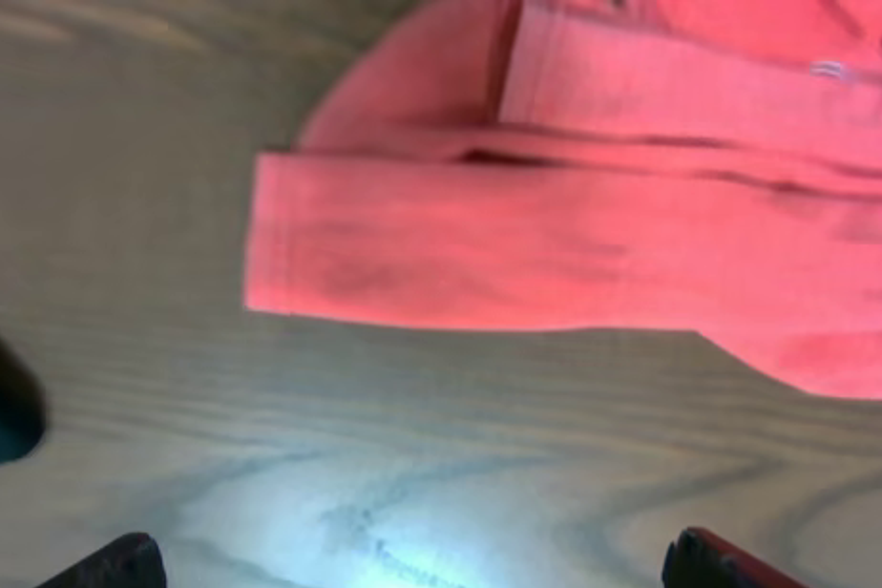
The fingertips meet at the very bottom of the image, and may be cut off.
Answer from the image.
Input: Is the coral-red garment at pixel (575,165) left or right of the gripper, and by how much?
A) 70 mm to the right
B) 70 mm to the left
Output: A)
Input: Is the coral-red garment at pixel (575,165) beyond where the jaws end up after a 400 mm advance along their pointing direction?
A) No
B) Yes
Output: A)
Input: Please tell me if, in the camera image, the end effector must shift up or down to be aimed at the coral-red garment at pixel (575,165).
A) down
B) up
Output: B)
